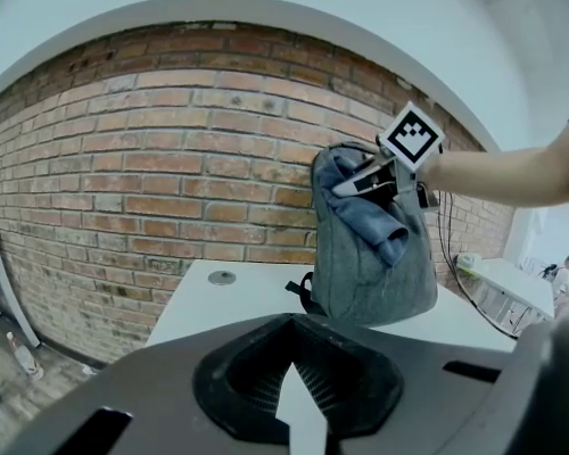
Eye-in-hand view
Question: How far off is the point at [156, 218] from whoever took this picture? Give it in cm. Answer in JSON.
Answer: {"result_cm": 41.2}

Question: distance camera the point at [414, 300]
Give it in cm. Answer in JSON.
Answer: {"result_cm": 25.7}

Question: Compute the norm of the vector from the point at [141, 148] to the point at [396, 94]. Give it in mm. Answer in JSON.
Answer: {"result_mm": 807}

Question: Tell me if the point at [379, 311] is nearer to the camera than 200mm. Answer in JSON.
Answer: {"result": false}

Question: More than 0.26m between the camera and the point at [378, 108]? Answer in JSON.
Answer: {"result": true}

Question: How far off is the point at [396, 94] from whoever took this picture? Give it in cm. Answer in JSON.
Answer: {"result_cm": 44.0}

